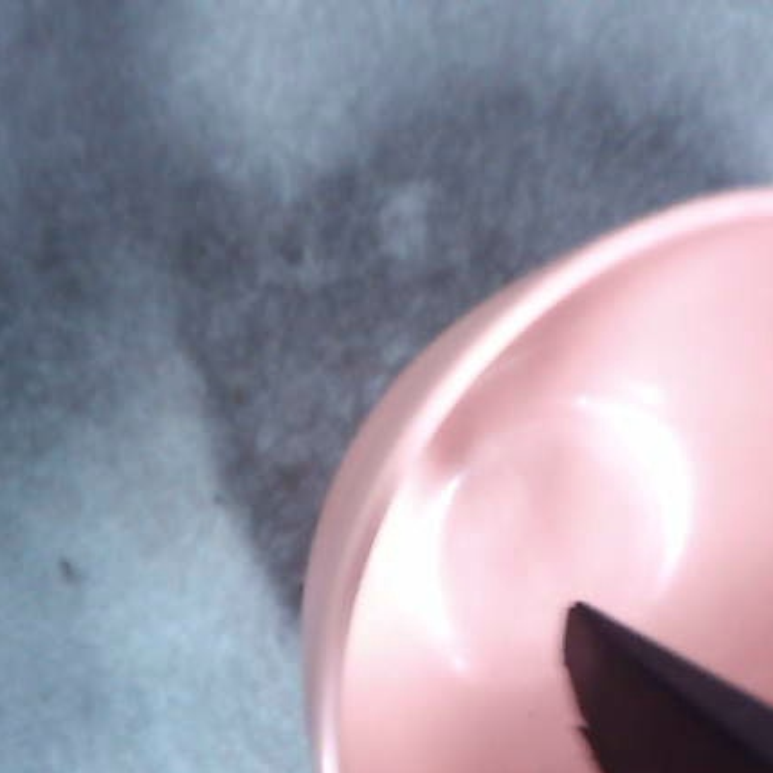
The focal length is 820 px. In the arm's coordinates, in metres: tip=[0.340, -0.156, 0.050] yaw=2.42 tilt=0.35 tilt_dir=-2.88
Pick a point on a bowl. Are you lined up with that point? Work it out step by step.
Bowl: at (608, 440)
Spot straight below the gripper: (274, 630)
Offset right in the image ≈ 0.068 m
Offset up in the image ≈ 0.026 m
Image right, in the arm's axes = (cos(yaw), sin(yaw)) = (cos(2.42), sin(2.42)) = (-0.751, 0.661)
Image up, in the arm's axes = (-sin(yaw), cos(yaw)) = (-0.661, -0.751)
Move = offset right × image right + offset up × image up = 0.068 × (-0.751, 0.661) + 0.026 × (-0.661, -0.751) = (-0.068, 0.025) m
New position = tip + move = (0.340, -0.156) + (-0.068, 0.025) = (0.272, -0.131) m
Length of the move = √((-0.068)² + 0.025²) = 0.072 m
Lined up (within 0.02 m)? 0.072 ≥ 0.02, so no
